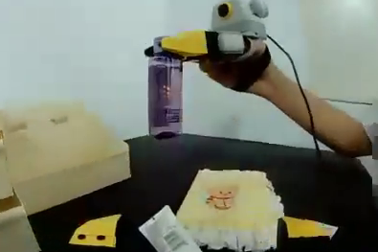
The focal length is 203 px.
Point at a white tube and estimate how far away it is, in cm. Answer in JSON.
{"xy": [178, 249], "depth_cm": 15.0}
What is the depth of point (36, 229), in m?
0.166
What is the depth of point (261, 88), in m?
0.309
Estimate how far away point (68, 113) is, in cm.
40.2
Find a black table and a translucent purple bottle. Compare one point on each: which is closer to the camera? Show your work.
Black table: pixel (144, 181), depth ≈ 34.1 cm
Translucent purple bottle: pixel (165, 95), depth ≈ 20.7 cm
Comparison: 20.7 < 34.1
Answer: translucent purple bottle
